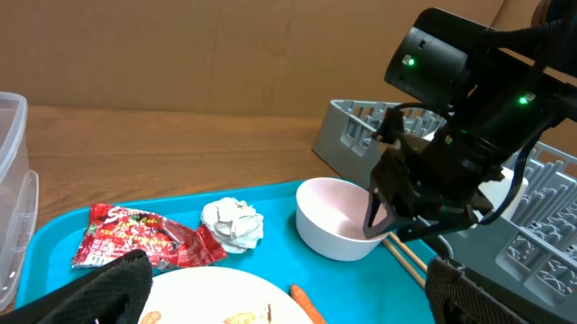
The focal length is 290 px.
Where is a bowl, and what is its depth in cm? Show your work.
Pixel: (331, 199)
Endpoints: (316, 178), (356, 259)
Apparent size = sqrt((356 - 316)**2 + (259 - 178)**2) = 90 px
Physical size ~ 11.4 cm
Distance = focal length * physical size / apparent size = 290 * 11.4 / 90 = 36.7 cm
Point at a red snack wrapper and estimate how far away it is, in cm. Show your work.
Pixel: (124, 229)
Endpoints: (83, 235), (212, 237)
Apparent size = sqrt((212 - 83)**2 + (237 - 235)**2) = 129 px
Physical size ~ 11.3 cm
Distance = focal length * physical size / apparent size = 290 * 11.3 / 129 = 25.4 cm
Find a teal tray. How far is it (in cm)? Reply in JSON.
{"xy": [365, 292], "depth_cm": 31.1}
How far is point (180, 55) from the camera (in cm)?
54.4
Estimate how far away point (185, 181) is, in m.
0.407
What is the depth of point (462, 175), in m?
0.234
